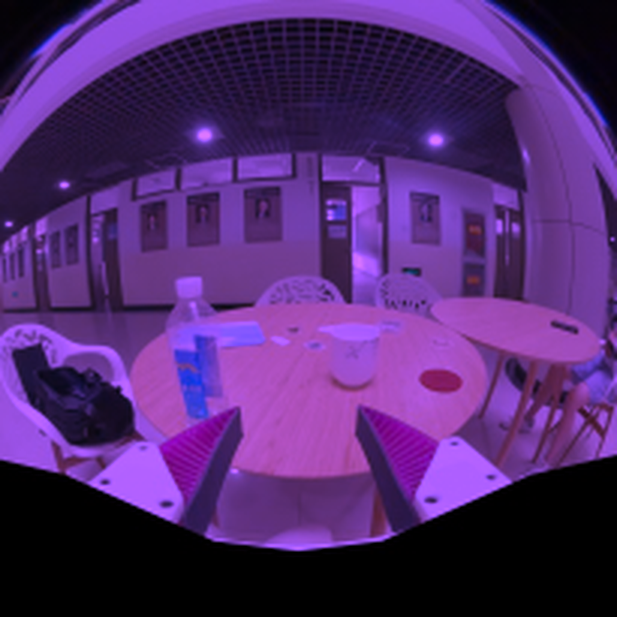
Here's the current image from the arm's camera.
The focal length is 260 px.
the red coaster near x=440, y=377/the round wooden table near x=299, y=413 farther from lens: the red coaster
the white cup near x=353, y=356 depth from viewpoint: 0.43 m
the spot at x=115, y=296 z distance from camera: 4.17 m
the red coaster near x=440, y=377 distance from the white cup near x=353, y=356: 0.21 m
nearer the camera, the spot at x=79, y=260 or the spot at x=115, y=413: the spot at x=115, y=413
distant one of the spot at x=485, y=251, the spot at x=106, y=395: the spot at x=485, y=251
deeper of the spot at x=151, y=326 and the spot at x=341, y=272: the spot at x=341, y=272
